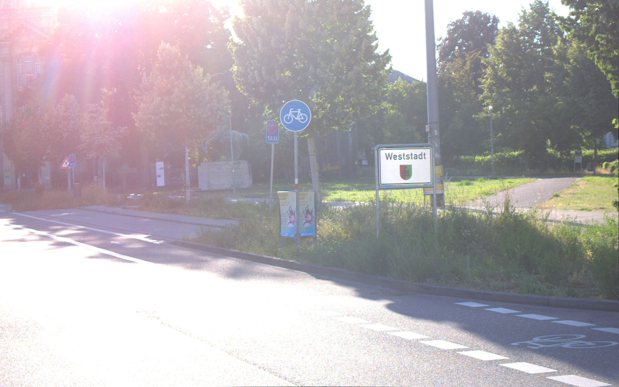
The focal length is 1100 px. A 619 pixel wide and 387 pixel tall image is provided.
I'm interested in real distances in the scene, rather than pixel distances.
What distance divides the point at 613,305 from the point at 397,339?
3240 mm

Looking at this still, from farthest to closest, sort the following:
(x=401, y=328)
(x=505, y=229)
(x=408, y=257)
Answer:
(x=505, y=229) > (x=408, y=257) > (x=401, y=328)

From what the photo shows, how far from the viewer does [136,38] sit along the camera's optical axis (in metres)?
73.7

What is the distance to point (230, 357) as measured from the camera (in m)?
9.73

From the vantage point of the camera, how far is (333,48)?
2790 centimetres

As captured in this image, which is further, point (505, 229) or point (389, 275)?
point (505, 229)

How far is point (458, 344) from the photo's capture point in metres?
10.4

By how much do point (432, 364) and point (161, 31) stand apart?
6836 cm

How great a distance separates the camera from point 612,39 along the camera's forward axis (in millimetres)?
15541

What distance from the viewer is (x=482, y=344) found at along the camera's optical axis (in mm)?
10320

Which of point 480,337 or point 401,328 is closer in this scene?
point 480,337

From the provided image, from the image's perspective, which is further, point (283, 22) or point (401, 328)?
point (283, 22)

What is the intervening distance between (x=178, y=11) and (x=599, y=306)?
212ft

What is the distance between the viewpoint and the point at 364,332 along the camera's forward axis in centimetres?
1131

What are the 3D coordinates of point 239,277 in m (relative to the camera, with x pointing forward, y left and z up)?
(17.90, 1.10, -1.41)

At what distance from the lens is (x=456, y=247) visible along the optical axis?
18360 millimetres

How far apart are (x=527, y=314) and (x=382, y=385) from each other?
15.2 feet

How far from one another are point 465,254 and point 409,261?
4.02ft

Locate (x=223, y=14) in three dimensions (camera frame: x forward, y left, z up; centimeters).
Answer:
(7845, 596, 1235)

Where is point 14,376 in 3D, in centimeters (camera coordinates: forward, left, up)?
(902, 239, -152)

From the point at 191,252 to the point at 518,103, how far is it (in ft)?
190

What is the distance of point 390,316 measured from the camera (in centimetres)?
1268

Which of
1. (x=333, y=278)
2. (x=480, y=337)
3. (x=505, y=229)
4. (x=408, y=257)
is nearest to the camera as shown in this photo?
(x=480, y=337)
